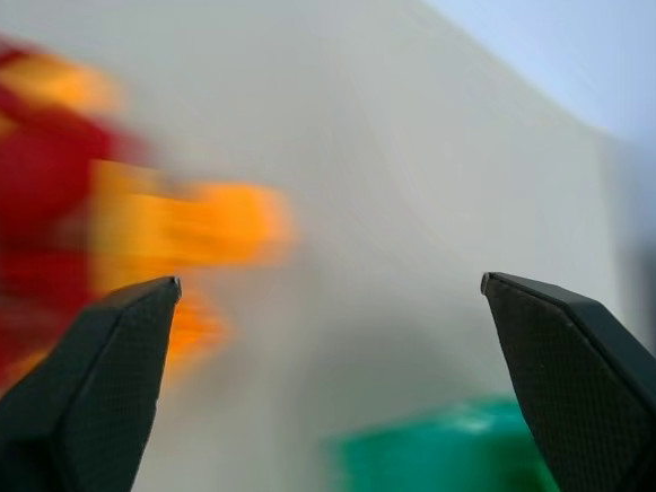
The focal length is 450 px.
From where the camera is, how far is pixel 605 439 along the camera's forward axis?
65 millimetres

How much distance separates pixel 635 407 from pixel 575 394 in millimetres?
12

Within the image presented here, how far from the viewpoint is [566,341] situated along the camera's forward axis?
73 mm

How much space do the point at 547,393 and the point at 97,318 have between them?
7.9 cm

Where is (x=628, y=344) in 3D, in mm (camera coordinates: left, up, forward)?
(-45, -15, 68)

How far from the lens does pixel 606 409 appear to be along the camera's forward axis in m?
0.065

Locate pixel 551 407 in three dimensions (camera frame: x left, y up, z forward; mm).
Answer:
(-39, -28, 78)

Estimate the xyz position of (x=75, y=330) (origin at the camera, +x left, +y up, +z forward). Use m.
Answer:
(0.040, -0.013, 0.069)

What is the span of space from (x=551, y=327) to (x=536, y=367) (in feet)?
0.033

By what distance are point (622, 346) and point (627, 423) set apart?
1.1cm

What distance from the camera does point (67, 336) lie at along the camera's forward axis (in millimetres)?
68

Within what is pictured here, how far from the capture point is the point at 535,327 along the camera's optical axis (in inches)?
3.29

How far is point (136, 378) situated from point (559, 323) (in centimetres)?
7.3

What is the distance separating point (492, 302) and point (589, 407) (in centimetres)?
3.7

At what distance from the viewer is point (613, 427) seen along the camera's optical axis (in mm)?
64

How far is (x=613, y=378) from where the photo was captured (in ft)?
0.210

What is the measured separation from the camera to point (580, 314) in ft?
0.240

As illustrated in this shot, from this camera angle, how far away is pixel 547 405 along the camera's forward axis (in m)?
0.080
